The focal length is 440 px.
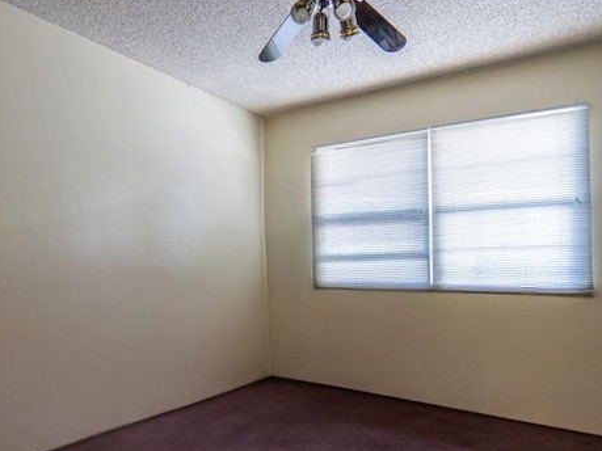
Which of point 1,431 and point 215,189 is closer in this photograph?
point 1,431

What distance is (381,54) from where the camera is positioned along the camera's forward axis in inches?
118

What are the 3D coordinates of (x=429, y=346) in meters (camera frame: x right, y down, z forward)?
(0.98, 0.93, 3.36)

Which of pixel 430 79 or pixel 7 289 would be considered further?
pixel 430 79

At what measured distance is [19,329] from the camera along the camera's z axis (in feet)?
7.74

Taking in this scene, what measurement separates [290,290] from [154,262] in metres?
1.39

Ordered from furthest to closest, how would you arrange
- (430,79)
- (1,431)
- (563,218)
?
1. (430,79)
2. (563,218)
3. (1,431)

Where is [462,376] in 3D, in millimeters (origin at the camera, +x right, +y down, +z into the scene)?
(1183, 1116, 3220)

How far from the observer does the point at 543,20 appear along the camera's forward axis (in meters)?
2.60

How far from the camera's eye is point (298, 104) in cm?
396

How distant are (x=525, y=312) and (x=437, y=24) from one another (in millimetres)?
1948

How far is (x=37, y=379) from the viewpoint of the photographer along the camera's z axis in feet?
7.96

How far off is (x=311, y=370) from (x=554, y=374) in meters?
1.92

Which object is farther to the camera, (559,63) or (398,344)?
(398,344)

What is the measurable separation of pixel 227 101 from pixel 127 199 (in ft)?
4.54

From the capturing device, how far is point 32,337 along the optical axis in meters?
2.41

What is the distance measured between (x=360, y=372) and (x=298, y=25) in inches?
109

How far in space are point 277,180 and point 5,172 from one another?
230 centimetres

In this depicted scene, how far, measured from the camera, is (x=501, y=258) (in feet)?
10.2

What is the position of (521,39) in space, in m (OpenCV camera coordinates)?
(1.38, -1.16, 2.84)

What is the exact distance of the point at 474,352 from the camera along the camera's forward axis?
3.18m

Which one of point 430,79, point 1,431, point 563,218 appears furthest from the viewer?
point 430,79

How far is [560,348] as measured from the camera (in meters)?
2.88
